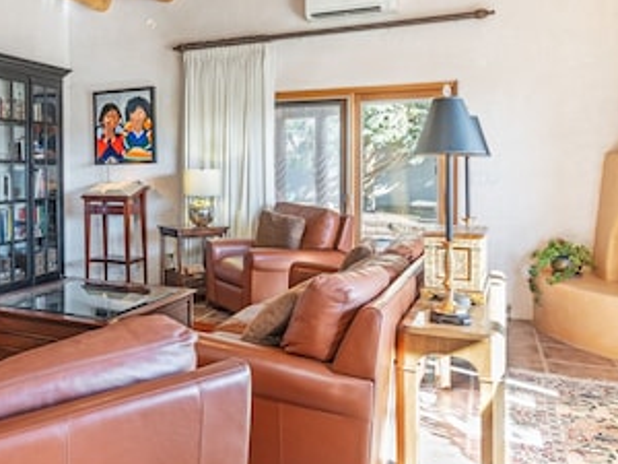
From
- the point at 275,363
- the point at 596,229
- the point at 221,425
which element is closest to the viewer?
the point at 221,425

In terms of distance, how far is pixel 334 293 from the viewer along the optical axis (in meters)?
2.19

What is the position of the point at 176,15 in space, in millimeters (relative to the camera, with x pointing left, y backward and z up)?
(1327, -5976, 2178)

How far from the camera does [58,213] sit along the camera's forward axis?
593 centimetres

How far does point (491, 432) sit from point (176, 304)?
5.66 feet

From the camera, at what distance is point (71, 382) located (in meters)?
1.18

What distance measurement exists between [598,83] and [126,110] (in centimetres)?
410

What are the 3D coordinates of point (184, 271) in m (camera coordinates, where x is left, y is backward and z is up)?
(1.15, -5.64, -0.35)

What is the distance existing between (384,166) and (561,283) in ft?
5.27

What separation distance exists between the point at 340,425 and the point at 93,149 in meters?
5.00

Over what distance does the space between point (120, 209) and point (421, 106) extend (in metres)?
2.91

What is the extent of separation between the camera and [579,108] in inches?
205

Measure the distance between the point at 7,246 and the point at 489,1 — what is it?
456 cm

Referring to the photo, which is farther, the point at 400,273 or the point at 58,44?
the point at 58,44

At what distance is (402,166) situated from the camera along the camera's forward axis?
5590 mm

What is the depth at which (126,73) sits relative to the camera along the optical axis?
20.1ft

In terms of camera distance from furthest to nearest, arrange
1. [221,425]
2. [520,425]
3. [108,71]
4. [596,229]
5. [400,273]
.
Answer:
1. [108,71]
2. [596,229]
3. [520,425]
4. [400,273]
5. [221,425]

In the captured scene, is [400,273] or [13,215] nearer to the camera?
[400,273]

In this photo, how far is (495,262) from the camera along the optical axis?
545 cm

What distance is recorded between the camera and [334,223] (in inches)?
204

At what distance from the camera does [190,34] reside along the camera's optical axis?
5967mm

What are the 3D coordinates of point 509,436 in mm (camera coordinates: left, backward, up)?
(-863, -3201, -905)
